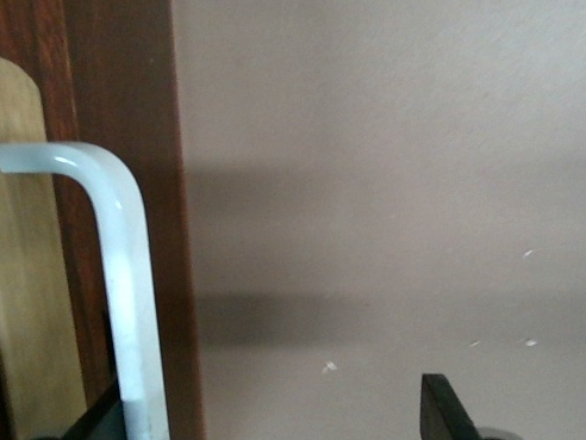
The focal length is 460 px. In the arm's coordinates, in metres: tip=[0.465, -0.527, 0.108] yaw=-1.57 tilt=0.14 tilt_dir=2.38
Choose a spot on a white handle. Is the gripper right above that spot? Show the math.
White handle: pixel (105, 179)
Spot straight below the gripper: (316, 293)
Gap right in the image: about -0.036 m
Gap up in the image: about 0.083 m
Image right, in the arm's axes = (cos(yaw), sin(yaw)) = (cos(-1.57), sin(-1.57)) = (0.001, -1.000)
Image up, in the arm's axes = (-sin(yaw), cos(yaw)) = (1.000, 0.001)
Move = gap right * image right + gap up * image up = -0.036 * (0.001, -1.000) + 0.083 * (1.000, 0.001) = (0.083, 0.036) m
New position = tip + move = (0.465, -0.527) + (0.083, 0.036) = (0.548, -0.491) m
Length of the move = sqrt(0.083^2 + 0.036^2) = 0.090 m
Lined up (within 0.02 m)? 0.090 >= 0.02, so no
